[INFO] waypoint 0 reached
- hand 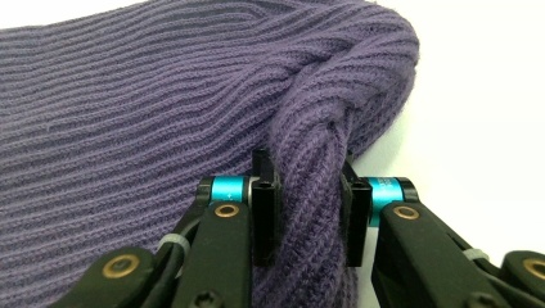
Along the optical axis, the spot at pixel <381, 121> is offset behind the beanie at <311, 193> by 25 millimeters.
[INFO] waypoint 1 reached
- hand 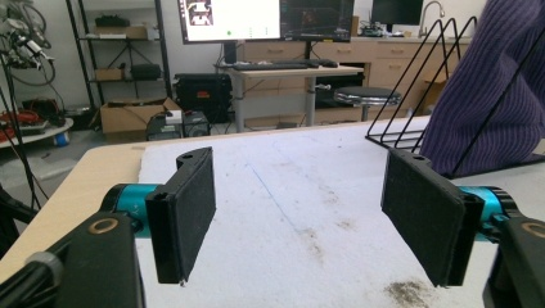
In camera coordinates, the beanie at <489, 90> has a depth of 283 millimeters.
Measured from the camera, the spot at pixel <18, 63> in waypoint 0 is 148 millimeters away.
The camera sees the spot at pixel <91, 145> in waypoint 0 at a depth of 129 millimeters.
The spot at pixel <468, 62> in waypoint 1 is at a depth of 285 millimeters.
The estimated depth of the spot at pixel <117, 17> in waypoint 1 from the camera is 2590 millimeters.
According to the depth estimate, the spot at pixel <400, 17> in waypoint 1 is 3090 millimeters from the camera.
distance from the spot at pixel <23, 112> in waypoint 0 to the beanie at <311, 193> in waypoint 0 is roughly 148 millimeters
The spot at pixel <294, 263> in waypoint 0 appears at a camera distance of 80 millimeters.
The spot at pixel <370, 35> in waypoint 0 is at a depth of 96 millimeters.
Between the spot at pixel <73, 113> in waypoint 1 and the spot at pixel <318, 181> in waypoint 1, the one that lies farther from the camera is the spot at pixel <73, 113> in waypoint 1.
